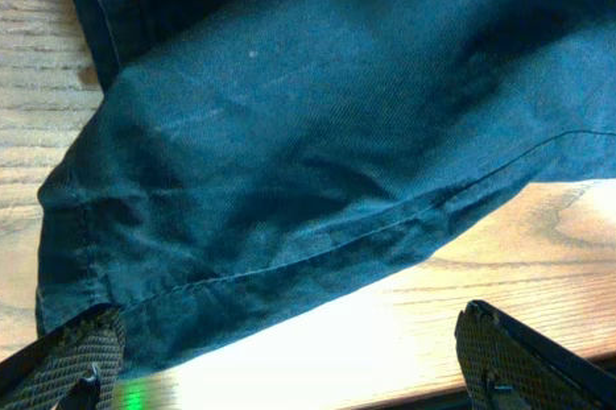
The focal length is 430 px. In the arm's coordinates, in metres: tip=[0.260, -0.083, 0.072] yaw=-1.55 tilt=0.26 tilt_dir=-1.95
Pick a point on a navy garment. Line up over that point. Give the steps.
Navy garment: pixel (356, 79)
Where the gripper would land: (253, 206)
Offset right in the image: about 0.035 m
Offset up in the image: about 0.034 m
Image right, in the arm's axes = (cos(yaw), sin(yaw)) = (cos(-1.55), sin(-1.55)) = (0.021, -1.000)
Image up, in the arm's axes = (-sin(yaw), cos(yaw)) = (1.000, 0.021)
Move = offset right * image right + offset up * image up = 0.035 * (0.021, -1.000) + 0.034 * (1.000, 0.021) = (0.035, -0.034) m
Target = tip + move = (0.260, -0.083) + (0.035, -0.034) = (0.295, -0.117) m
Distance to move = sqrt(0.035^2 + (-0.034)^2) = 0.049 m
Lined up already (within 0.02 m)? 0.049 >= 0.02, so no
